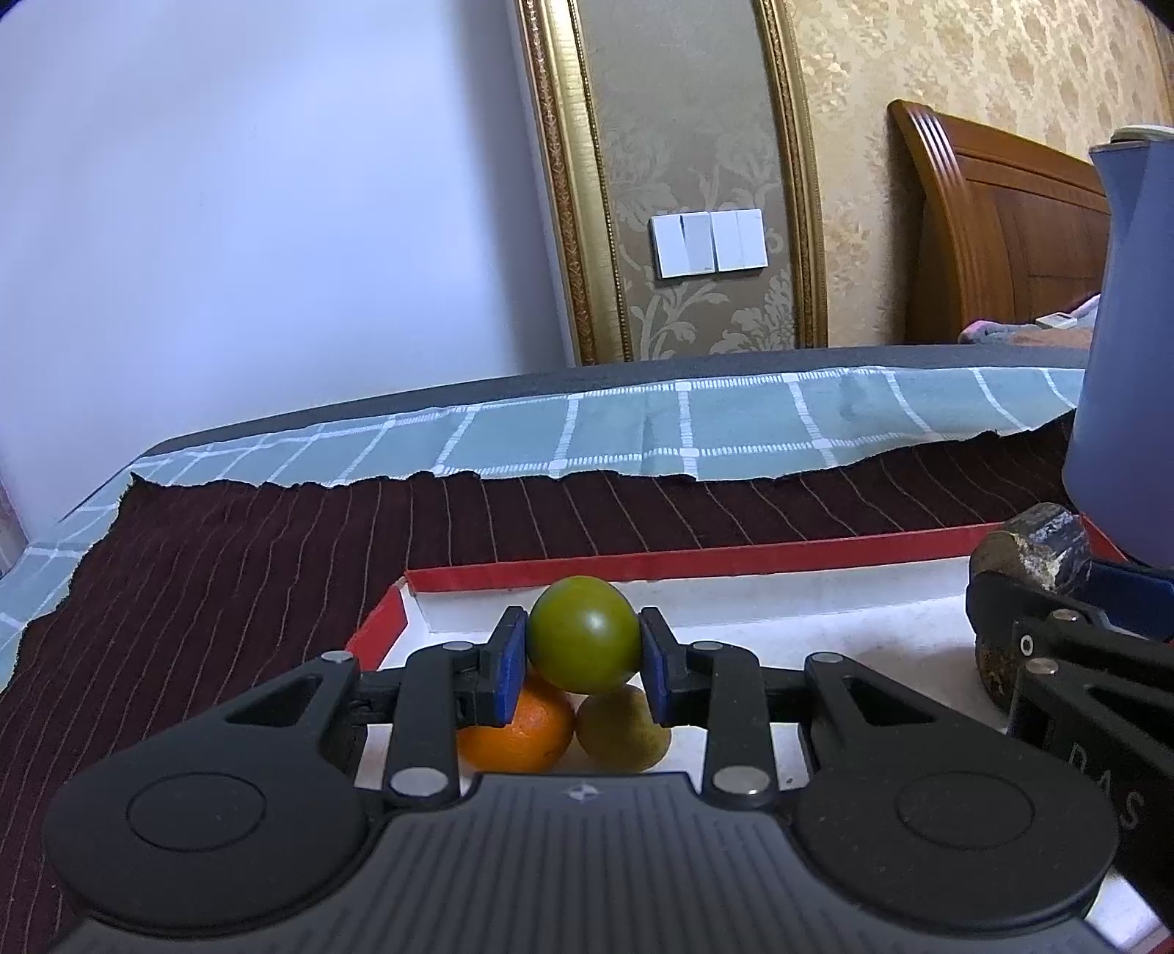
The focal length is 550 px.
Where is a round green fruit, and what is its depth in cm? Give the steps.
Position in the image: (580, 630)
Opposite edges: (583, 576), (583, 693)
Size in the image = 693 - 576 = 117 px
True size ≈ 3.1 cm
Depth = focal length · true size / size in the image = 550 · 3.1 / 117 = 14.6 cm
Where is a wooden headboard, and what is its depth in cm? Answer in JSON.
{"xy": [1012, 213], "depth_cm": 71.4}
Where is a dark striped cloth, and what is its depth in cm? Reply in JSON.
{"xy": [213, 588], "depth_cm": 28.8}
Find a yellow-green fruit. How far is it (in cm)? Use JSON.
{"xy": [617, 730], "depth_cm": 15.5}
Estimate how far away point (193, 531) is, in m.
0.357
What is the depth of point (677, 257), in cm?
70.7
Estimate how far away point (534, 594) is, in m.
0.218
